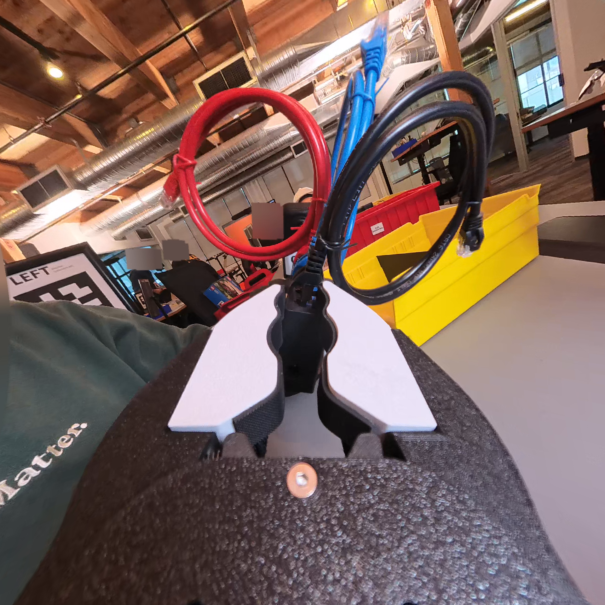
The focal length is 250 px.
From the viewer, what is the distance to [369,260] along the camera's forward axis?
0.500 meters

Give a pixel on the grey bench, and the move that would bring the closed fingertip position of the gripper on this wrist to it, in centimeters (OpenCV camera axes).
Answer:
[523, 360], offset (20.6, 6.2, 9.2)

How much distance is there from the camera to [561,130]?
5.056 feet

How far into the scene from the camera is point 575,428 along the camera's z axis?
171 millimetres

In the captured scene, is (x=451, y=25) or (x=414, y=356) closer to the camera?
(x=414, y=356)

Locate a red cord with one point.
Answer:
(262,170)

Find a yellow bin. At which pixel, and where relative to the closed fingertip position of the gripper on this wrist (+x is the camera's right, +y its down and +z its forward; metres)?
[458,271], offset (0.196, -0.030, 0.173)

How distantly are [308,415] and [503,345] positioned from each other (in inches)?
8.74

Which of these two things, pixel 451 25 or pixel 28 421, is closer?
pixel 28 421

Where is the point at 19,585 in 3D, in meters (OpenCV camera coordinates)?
(-0.200, 0.200, 0.179)

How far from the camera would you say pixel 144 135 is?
3.178 metres

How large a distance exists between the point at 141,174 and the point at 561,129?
552.5cm

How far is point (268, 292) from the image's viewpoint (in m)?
0.117

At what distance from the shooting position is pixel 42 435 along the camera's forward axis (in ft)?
0.782

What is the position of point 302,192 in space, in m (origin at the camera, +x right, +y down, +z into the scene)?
(-0.001, -0.128, 0.294)

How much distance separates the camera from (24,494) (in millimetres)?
207

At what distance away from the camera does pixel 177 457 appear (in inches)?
2.24

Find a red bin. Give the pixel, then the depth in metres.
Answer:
[399, 209], 0.825 metres

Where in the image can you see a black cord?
[452,183]

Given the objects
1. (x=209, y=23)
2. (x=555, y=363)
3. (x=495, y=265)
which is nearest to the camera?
(x=555, y=363)

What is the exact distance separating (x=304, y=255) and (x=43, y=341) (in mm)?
349

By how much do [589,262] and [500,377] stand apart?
233 millimetres

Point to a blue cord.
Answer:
(366, 108)
